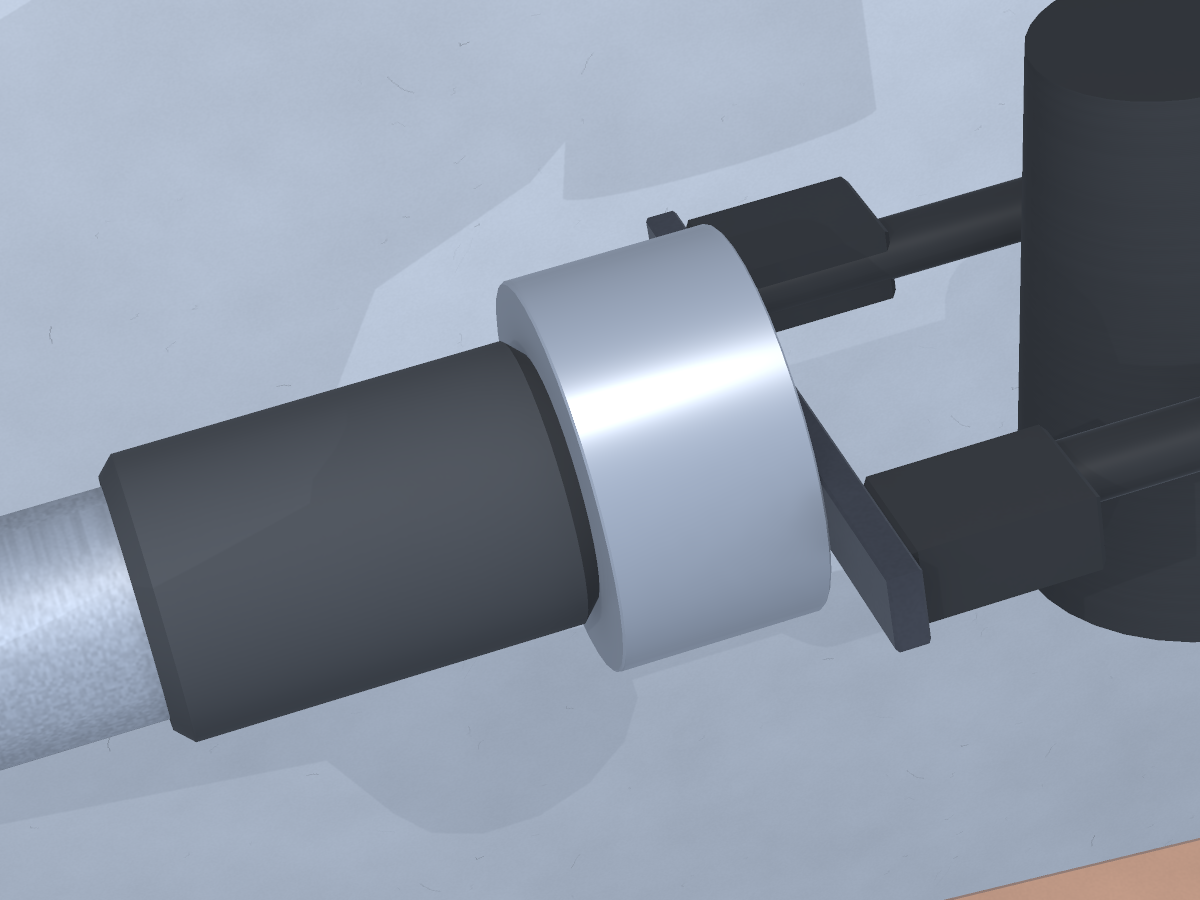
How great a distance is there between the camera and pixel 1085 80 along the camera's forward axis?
1.823 feet

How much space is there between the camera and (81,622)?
0.54 m

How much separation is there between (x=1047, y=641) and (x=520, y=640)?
46.7 cm

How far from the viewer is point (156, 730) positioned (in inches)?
36.15

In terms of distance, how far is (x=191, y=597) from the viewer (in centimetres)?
54.0

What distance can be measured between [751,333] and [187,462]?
0.309 feet

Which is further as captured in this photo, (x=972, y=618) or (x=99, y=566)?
(x=972, y=618)

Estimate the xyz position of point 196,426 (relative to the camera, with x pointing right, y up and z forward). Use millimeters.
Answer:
(-100, 6, 842)

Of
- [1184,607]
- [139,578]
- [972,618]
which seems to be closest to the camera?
[139,578]

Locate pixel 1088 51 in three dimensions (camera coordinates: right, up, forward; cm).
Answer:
(8.1, 6.6, 56.4)

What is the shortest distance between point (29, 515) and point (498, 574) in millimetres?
78

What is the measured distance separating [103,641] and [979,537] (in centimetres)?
14.1

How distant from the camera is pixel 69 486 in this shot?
84.4 cm

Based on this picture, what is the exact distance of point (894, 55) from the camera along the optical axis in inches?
32.43

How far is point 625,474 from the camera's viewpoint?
542mm

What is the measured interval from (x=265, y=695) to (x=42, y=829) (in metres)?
0.40

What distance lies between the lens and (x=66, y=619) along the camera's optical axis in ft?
1.78

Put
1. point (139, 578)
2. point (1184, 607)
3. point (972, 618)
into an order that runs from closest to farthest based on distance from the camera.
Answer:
point (139, 578)
point (1184, 607)
point (972, 618)

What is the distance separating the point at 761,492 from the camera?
54.7 centimetres

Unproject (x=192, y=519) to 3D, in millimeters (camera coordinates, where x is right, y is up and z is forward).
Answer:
(-65, -11, 543)

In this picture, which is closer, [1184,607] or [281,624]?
[281,624]

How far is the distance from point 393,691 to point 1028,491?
1.385 feet
